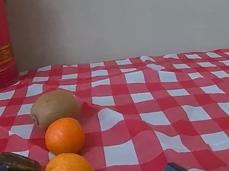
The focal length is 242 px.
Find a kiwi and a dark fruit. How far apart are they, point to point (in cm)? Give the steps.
Kiwi: pixel (55, 106), depth ≈ 26.0 cm
Dark fruit: pixel (23, 169), depth ≈ 18.5 cm
Difference in the image plane ≈ 5.4 cm
Depth difference = 26.0 - 18.5 = 7.5 cm
Total distance = √(difference in the image plane² + depth difference²) = √(5.4² + 7.5²) = 9.2 cm
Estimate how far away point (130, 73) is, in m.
0.394
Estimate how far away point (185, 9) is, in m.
0.495
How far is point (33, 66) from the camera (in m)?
0.544
